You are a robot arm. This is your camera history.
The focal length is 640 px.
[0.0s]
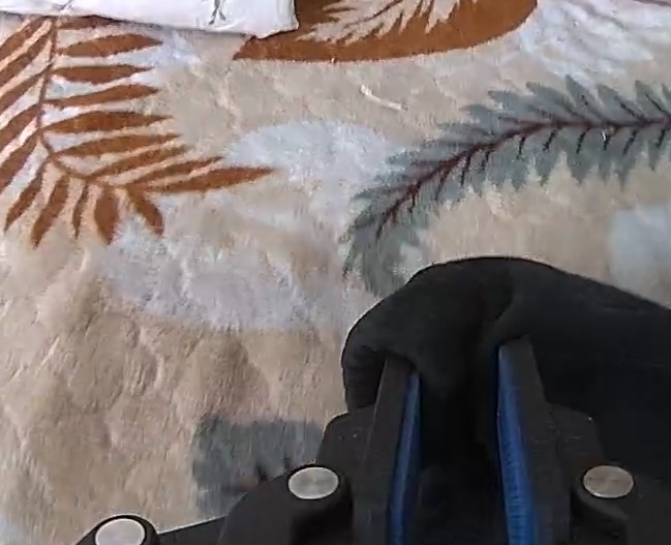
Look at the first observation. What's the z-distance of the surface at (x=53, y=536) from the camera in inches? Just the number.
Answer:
7.9
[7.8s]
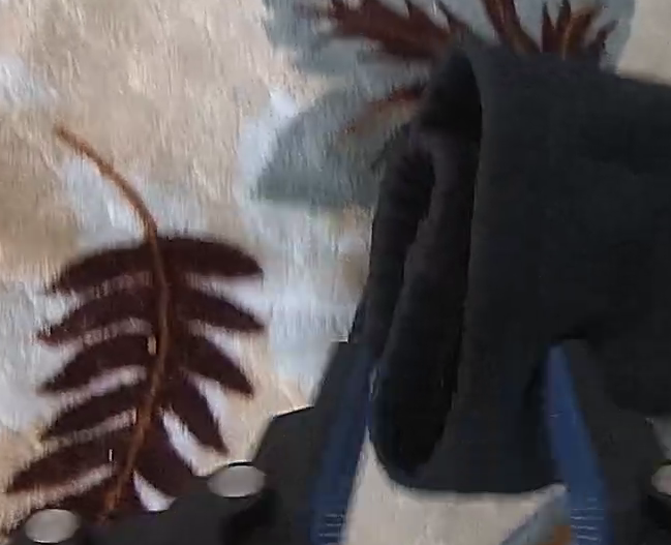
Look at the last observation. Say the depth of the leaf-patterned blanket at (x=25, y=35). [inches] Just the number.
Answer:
6.3
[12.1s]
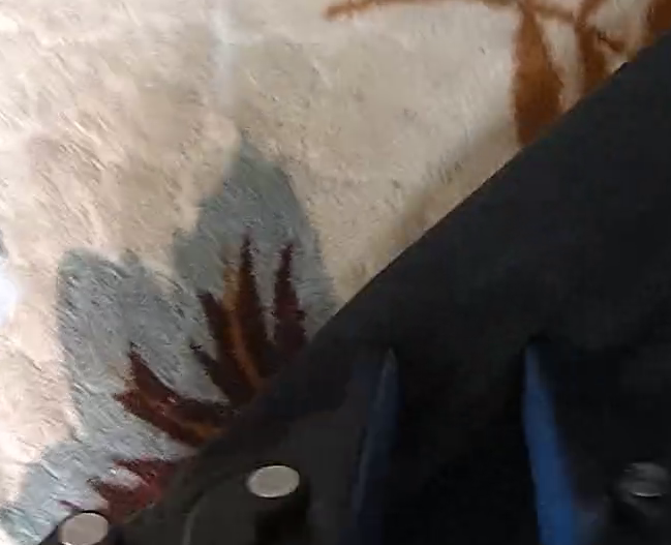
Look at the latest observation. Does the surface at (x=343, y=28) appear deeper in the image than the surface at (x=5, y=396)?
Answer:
No.
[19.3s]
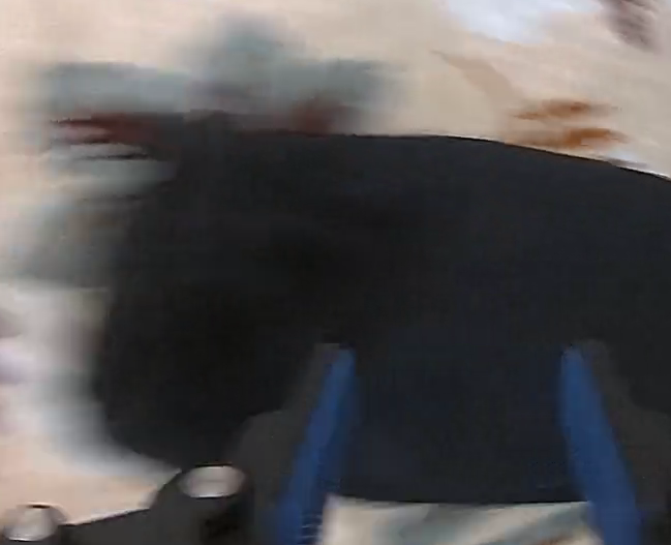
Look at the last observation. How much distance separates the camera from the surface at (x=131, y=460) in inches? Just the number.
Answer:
8.3
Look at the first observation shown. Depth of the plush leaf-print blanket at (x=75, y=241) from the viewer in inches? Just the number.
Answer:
10.0
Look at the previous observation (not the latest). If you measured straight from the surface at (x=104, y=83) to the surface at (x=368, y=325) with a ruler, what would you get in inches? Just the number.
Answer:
3.6
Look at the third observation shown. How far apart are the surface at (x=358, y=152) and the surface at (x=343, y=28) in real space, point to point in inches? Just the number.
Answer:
1.1
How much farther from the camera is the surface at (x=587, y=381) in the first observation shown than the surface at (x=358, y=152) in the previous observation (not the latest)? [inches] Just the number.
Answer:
1.2
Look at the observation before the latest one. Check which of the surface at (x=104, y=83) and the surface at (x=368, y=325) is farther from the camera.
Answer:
surface at (x=104, y=83)
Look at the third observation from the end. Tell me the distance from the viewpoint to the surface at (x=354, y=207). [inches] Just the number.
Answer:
7.5
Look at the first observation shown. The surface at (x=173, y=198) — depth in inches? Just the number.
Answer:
10.4
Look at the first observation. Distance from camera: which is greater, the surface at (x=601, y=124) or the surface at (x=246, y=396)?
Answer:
surface at (x=601, y=124)
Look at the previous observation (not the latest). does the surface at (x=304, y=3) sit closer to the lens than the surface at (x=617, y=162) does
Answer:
No.
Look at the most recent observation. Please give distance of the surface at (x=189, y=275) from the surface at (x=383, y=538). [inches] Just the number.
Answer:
4.7
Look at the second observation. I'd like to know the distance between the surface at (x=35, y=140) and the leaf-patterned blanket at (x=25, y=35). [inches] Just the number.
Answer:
1.2
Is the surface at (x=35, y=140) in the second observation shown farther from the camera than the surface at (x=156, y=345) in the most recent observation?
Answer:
No.
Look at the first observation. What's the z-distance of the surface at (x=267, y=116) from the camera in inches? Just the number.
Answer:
11.3
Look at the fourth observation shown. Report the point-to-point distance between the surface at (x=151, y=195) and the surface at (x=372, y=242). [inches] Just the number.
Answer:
3.3
